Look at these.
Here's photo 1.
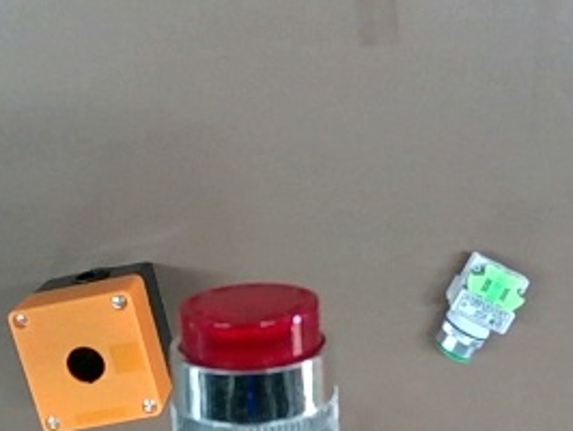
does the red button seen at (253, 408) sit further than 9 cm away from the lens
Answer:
yes
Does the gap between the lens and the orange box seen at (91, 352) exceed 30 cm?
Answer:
yes
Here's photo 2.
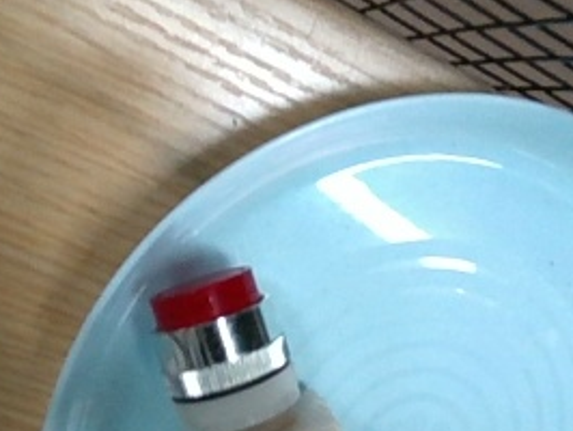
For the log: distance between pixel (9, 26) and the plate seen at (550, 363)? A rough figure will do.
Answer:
I'd say 16 cm.
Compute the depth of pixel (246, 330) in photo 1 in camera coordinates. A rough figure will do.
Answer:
13 cm from the camera.
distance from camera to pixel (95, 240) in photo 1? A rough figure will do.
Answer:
Roughly 52 cm.
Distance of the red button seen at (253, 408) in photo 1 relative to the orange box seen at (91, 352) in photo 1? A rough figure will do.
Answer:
My estimate is 38 cm.
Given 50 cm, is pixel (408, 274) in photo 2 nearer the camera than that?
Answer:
yes
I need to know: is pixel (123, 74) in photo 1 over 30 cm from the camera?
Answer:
yes
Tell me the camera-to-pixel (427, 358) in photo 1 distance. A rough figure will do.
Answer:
It's about 53 cm away.
